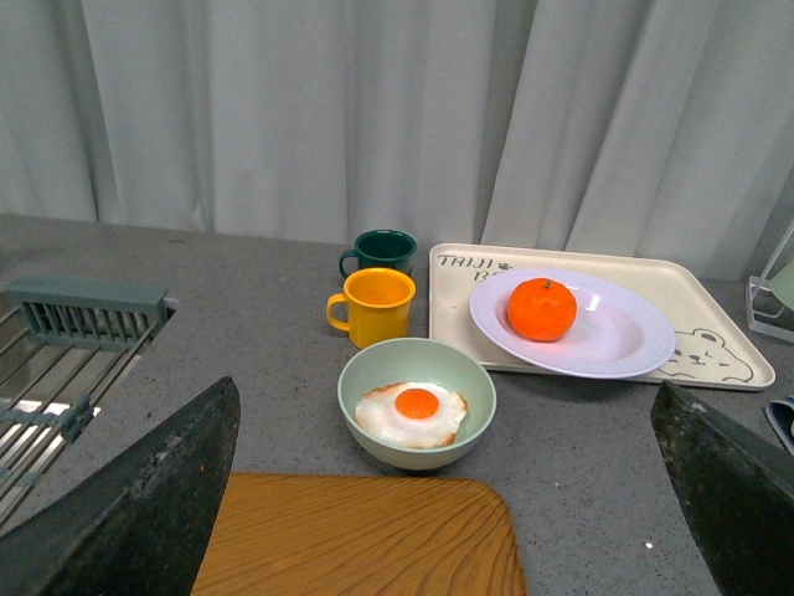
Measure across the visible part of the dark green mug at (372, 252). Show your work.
Real size ≈ 9.1 cm
Opposite edges: (342, 254), (415, 250)
Apparent size = sqrt((415 - 342)^2 + (254 - 250)^2) = 73 px
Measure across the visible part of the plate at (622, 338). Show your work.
Real size ≈ 22.7 cm
Opposite edges: (472, 294), (673, 352)
Apparent size = sqrt((673 - 472)^2 + (352 - 294)^2) = 209 px
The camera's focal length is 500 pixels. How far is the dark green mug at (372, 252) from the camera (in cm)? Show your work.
Distance = focal length * real size / apparent size = 500 * 9.1 / 73 = 62.3 cm
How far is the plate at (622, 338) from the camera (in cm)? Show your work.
Distance = focal length * real size / apparent size = 500 * 22.7 / 209 = 54.3 cm
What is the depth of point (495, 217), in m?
0.713
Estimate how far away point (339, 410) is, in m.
0.472
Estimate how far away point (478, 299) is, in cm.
59.9
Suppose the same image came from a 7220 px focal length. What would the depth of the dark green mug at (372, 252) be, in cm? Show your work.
Distance = focal length * real size / apparent size = 7220 * 9.1 / 73 = 900.0 cm
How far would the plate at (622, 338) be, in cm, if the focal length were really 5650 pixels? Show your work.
Distance = focal length * real size / apparent size = 5650 * 22.7 / 209 = 613.7 cm
